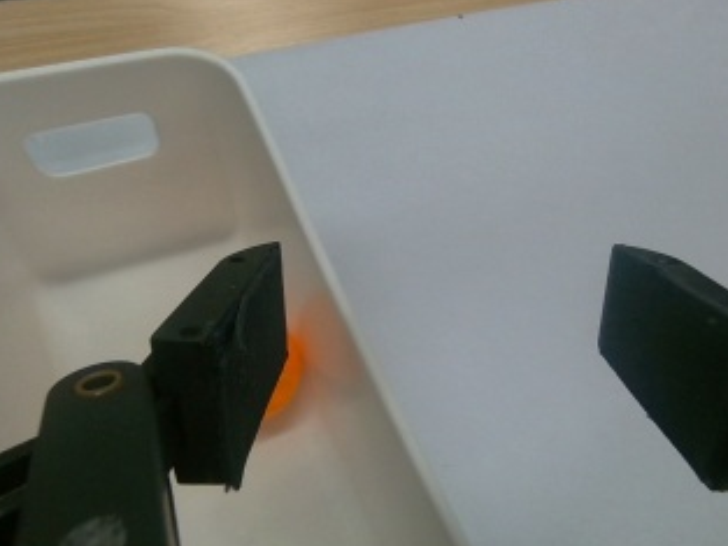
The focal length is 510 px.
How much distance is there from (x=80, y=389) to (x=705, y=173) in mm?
364

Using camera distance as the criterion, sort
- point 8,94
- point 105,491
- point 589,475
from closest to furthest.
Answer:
1. point 105,491
2. point 8,94
3. point 589,475

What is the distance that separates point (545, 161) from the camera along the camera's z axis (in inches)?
11.76

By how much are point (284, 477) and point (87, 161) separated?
184 mm

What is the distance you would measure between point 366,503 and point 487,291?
0.381ft

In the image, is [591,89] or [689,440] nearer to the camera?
[689,440]

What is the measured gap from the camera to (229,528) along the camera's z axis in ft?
0.648

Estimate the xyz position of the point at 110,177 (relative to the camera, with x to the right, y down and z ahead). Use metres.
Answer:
(-0.096, -0.036, 0.196)

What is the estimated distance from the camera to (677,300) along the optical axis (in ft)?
0.260

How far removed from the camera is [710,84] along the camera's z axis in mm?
352

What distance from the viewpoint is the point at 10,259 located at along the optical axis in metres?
0.200

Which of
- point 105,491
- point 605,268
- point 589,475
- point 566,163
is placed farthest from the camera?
point 566,163

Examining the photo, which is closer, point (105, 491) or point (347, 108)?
point (105, 491)

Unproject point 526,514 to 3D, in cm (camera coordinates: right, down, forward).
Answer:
(6.9, 10.2, 20.9)

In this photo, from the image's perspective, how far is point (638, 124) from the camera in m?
0.324

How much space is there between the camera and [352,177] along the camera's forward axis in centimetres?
27.8

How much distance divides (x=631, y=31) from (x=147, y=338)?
0.392 metres

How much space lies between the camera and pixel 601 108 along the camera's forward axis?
1.071ft

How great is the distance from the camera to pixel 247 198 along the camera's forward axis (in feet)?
0.706

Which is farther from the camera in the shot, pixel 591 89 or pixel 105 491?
pixel 591 89

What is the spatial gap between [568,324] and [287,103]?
0.200m

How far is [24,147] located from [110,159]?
9.6 centimetres

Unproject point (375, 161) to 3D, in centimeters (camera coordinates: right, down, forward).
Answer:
(0.7, -6.3, 28.4)
